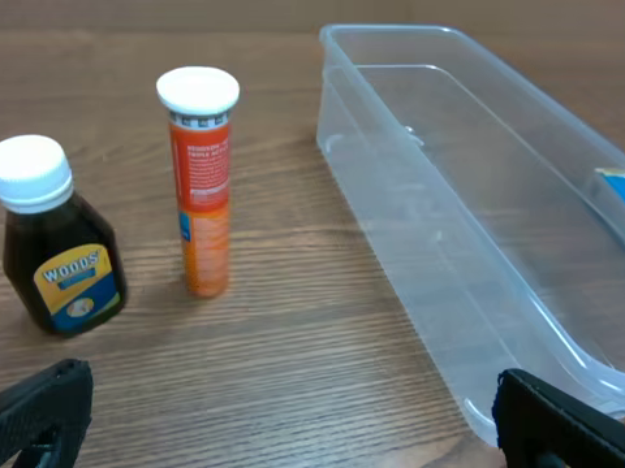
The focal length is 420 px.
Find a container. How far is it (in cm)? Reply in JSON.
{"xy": [465, 160], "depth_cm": 38.3}
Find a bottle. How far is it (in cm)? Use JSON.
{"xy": [63, 265], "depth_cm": 19.8}
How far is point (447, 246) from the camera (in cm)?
22.3
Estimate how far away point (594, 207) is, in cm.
27.6
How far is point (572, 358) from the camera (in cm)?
15.9
